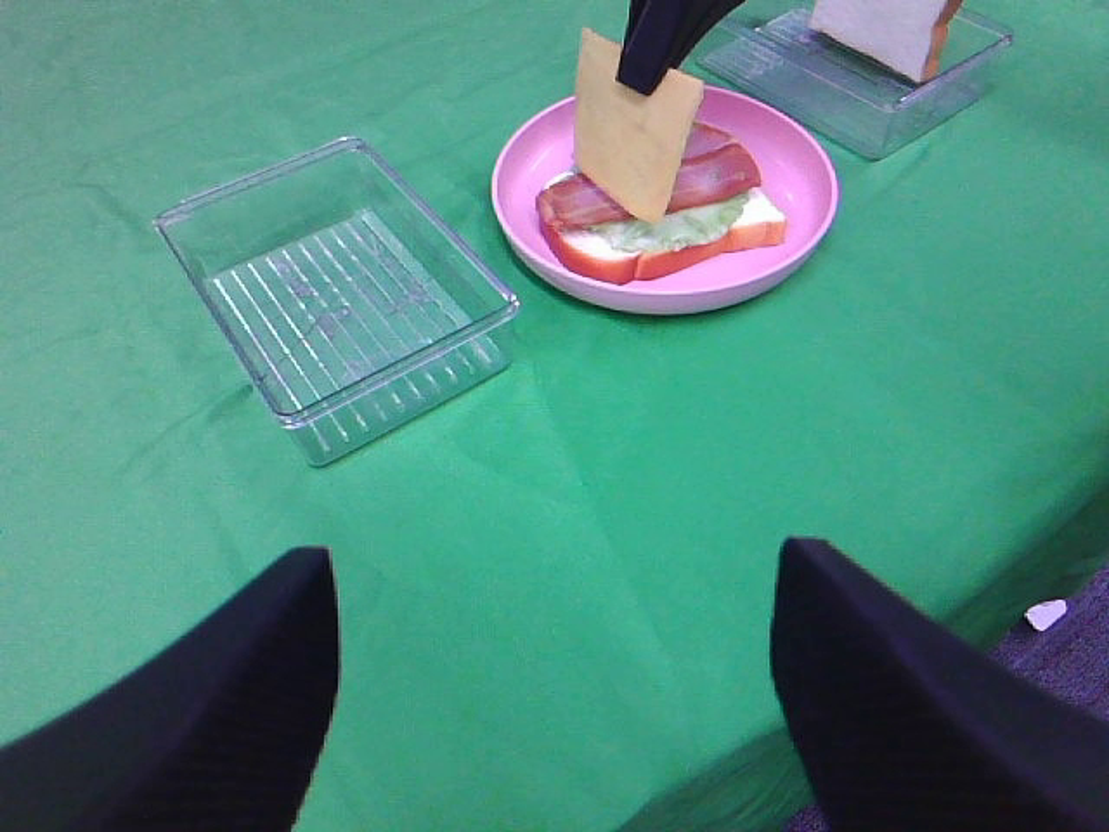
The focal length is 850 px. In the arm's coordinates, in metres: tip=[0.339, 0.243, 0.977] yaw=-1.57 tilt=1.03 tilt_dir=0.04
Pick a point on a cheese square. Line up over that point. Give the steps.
Cheese square: at (629, 134)
Spot straight below the gripper: below the image
Offset right in the image: about 0.037 m
Offset up in the image: about 0.338 m
Image right, in the arm's axes = (cos(yaw), sin(yaw)) = (cos(-1.57), sin(-1.57)) = (0.001, -1.000)
Image up, in the arm's axes = (-sin(yaw), cos(yaw)) = (1.000, 0.001)
Move = offset right * image right + offset up * image up = 0.037 * (0.001, -1.000) + 0.338 * (1.000, 0.001) = (0.338, -0.037) m
Goal = tip + move = (0.339, 0.243) + (0.338, -0.037) = (0.677, 0.206) m
Distance to move = sqrt(0.338^2 + (-0.037)^2) = 0.340 m
Lined up already (within 0.02 m)? 0.340 >= 0.02, so no
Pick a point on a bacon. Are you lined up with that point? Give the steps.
Bacon: at (721, 172)
Spot straight below the gripper: below the image
Offset right in the image: about 0.097 m
Offset up in the image: about 0.373 m
Image right, in the arm's axes = (cos(yaw), sin(yaw)) = (cos(-1.57), sin(-1.57)) = (0.001, -1.000)
Image up, in the arm's axes = (-sin(yaw), cos(yaw)) = (1.000, 0.001)
Move = offset right * image right + offset up * image up = 0.097 * (0.001, -1.000) + 0.373 * (1.000, 0.001) = (0.373, -0.097) m
Goal = tip + move = (0.339, 0.243) + (0.373, -0.097) = (0.712, 0.146) m
Distance to move = sqrt(0.373^2 + (-0.097)^2) = 0.385 m
Lined up (within 0.02 m)? 0.385 >= 0.02, so no
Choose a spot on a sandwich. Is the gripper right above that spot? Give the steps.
Sandwich: at (721, 212)
Spot straight below the gripper: below the image
Offset right in the image: about 0.095 m
Offset up in the image: about 0.344 m
Image right, in the arm's axes = (cos(yaw), sin(yaw)) = (cos(-1.57), sin(-1.57)) = (0.001, -1.000)
Image up, in the arm's axes = (-sin(yaw), cos(yaw)) = (1.000, 0.001)
Move = offset right * image right + offset up * image up = 0.095 * (0.001, -1.000) + 0.344 * (1.000, 0.001) = (0.344, -0.095) m
Goal = tip + move = (0.339, 0.243) + (0.344, -0.095) = (0.683, 0.148) m
Distance to move = sqrt(0.344^2 + (-0.095)^2) = 0.357 m
Lined up (within 0.02 m)? 0.357 >= 0.02, so no
